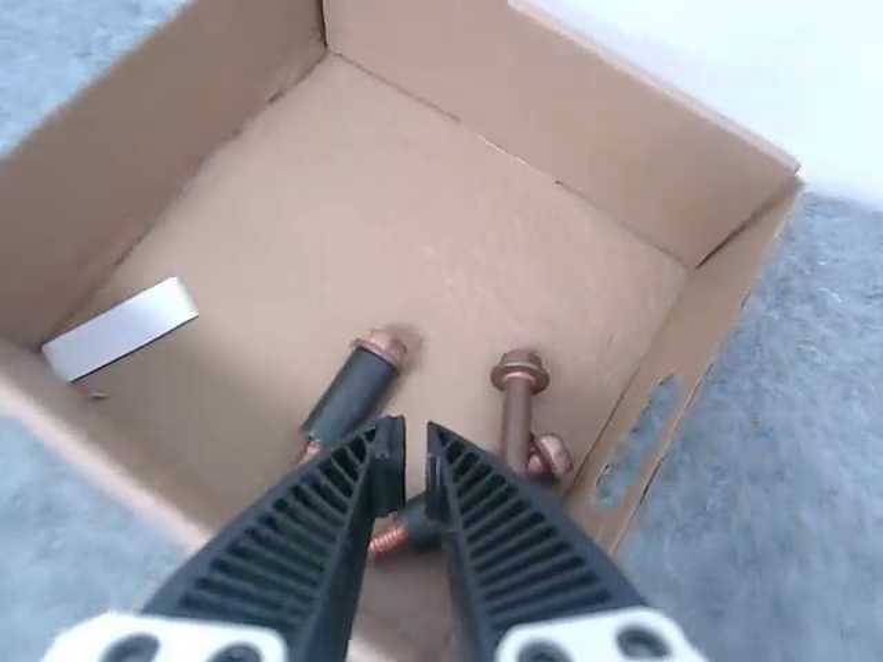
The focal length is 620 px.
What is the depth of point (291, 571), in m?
0.088
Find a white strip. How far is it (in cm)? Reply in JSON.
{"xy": [120, 328], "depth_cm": 22.0}
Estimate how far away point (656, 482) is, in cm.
22.6
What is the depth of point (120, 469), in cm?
14.6
